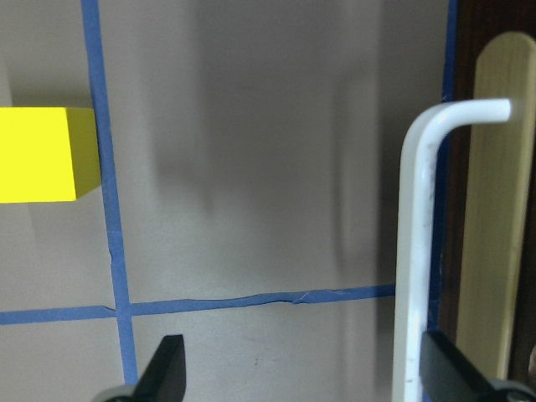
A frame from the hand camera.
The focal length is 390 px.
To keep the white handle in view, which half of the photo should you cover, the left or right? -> left
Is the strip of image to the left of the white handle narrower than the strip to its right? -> no
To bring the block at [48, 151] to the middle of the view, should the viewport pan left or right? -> left
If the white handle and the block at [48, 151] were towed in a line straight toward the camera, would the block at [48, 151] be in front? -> no
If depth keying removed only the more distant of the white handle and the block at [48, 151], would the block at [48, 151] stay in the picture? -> no
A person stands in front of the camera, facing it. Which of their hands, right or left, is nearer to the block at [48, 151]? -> right
